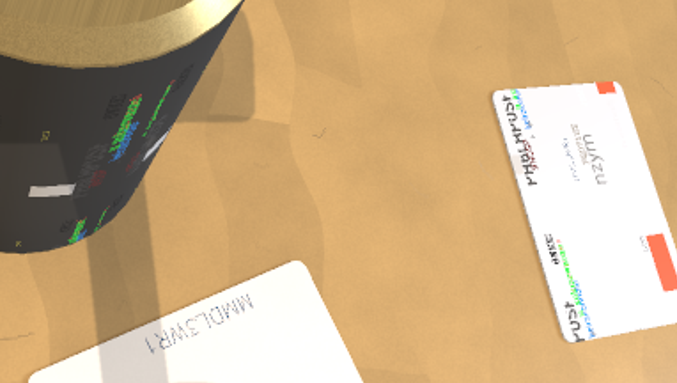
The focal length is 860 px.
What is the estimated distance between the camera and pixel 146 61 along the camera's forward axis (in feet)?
0.439

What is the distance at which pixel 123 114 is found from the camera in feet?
0.493

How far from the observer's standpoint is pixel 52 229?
20.0 centimetres

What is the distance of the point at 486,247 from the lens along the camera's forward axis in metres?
0.279

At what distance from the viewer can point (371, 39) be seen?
0.948 ft
